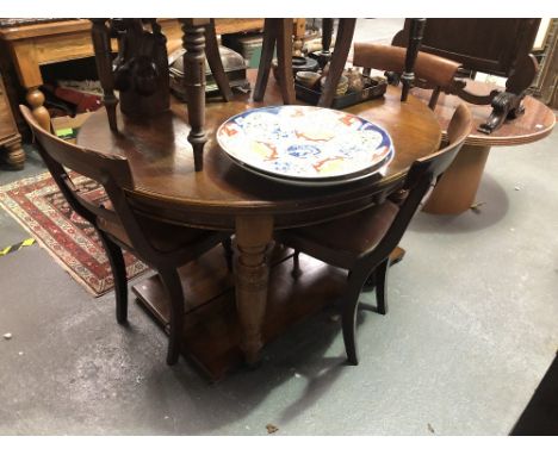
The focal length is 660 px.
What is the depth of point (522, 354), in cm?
220.9
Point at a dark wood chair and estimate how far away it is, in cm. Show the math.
Position in the image: (373, 231)
Edges: (342, 329), (469, 112)
Span in pixels = sqrt((469 - 342)^2 + (329 - 112)^2) = 251 px
Physical span ≈ 72.3 cm
Distance = focal length * physical span / span in pixels = 660 * 72.3 / 251 = 190.1 cm
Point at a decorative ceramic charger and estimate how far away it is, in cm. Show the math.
Position in the image: (305, 144)
Edges: (217, 136), (392, 153)
Span in pixels = sqrt((392 - 217)^2 + (153 - 136)^2) = 176 px
Physical span ≈ 46.1 cm
Distance = focal length * physical span / span in pixels = 660 * 46.1 / 176 = 172.9 cm
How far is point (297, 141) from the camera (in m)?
1.757
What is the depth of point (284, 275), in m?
2.427
